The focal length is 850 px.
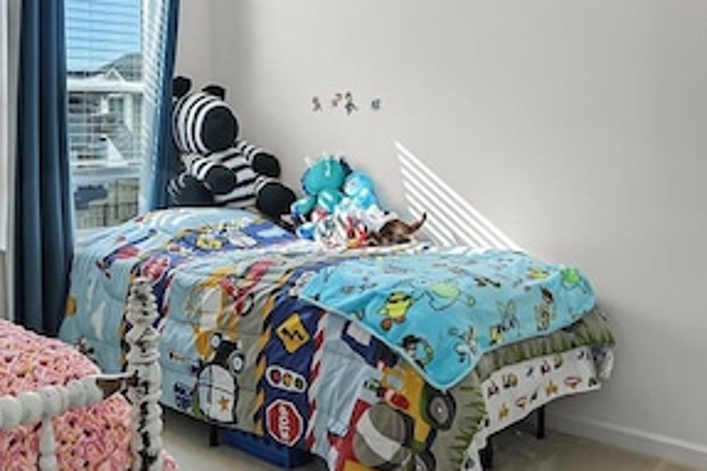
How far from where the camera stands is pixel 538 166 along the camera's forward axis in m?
3.38

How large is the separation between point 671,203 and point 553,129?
49cm

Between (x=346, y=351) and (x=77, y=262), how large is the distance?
1.49m

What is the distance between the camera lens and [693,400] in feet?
10.3

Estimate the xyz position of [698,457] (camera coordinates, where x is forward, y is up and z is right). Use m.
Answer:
(3.14, -0.72, 1.13)

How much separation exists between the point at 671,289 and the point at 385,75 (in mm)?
1443

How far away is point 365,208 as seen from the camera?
373 centimetres

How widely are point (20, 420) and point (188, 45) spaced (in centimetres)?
315

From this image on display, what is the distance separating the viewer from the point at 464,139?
3567mm

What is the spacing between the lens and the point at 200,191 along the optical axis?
12.9 feet

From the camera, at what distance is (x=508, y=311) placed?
2.77m

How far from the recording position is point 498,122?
347 centimetres

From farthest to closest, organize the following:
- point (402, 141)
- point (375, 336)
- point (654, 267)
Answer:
1. point (402, 141)
2. point (654, 267)
3. point (375, 336)

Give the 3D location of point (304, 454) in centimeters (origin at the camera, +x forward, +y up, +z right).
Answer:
(306, -75, -18)

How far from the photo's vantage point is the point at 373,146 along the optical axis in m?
3.87

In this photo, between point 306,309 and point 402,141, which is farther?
point 402,141

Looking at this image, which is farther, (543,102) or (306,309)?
(543,102)

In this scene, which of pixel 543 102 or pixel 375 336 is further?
pixel 543 102

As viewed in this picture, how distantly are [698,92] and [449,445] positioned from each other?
1.48 m

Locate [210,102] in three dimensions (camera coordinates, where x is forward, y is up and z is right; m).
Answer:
(4.01, 0.64, -0.69)

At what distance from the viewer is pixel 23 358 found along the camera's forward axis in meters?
1.59

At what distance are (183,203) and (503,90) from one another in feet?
5.03

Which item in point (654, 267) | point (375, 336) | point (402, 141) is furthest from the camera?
point (402, 141)
